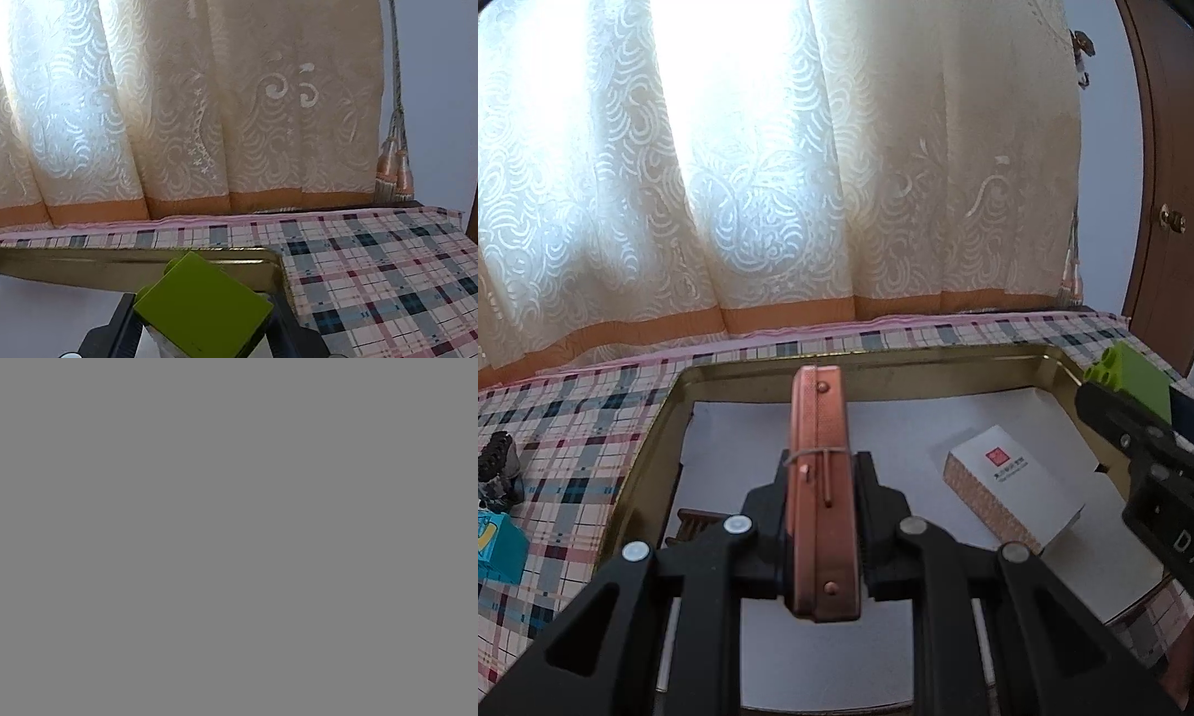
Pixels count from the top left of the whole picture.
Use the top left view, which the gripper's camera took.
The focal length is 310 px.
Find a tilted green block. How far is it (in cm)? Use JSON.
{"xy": [204, 318], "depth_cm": 9.9}
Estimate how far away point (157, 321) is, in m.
0.10
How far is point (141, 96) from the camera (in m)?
0.33
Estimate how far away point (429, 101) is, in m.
0.38
